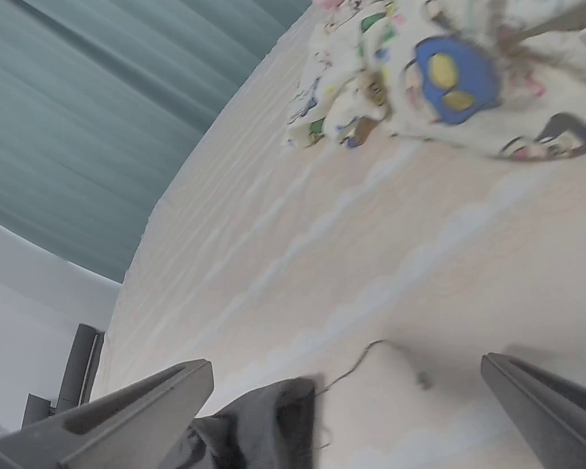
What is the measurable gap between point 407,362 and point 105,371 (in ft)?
3.325

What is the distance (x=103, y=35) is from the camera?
114.0 centimetres

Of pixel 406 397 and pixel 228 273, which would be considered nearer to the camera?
pixel 406 397

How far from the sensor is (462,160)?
138mm

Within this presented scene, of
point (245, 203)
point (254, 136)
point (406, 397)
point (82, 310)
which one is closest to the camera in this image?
point (406, 397)

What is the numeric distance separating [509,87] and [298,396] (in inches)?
7.24

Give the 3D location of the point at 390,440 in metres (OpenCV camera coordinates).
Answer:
(0.040, 0.091, 0.110)

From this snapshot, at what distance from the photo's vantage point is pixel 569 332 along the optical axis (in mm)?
72

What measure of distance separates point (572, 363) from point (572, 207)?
0.198 feet

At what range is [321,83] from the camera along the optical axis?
0.217 m

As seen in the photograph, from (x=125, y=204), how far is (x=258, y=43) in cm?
132.5

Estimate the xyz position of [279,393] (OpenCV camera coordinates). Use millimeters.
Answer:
(-9, 87, 153)

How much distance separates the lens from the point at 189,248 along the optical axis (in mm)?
510

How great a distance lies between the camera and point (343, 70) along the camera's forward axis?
0.196 meters

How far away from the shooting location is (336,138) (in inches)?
8.78

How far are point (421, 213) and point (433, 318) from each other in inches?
2.23

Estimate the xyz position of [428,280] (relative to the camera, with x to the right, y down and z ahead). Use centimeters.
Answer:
(6.3, 2.3, 12.9)

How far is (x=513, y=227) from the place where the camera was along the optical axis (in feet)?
0.340

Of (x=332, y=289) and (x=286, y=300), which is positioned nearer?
(x=332, y=289)

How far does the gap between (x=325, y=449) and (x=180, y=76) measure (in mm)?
1594

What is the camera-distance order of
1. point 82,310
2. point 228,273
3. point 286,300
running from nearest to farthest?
point 286,300 < point 228,273 < point 82,310

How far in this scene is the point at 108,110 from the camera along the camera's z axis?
1409mm

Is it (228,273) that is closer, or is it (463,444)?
(463,444)
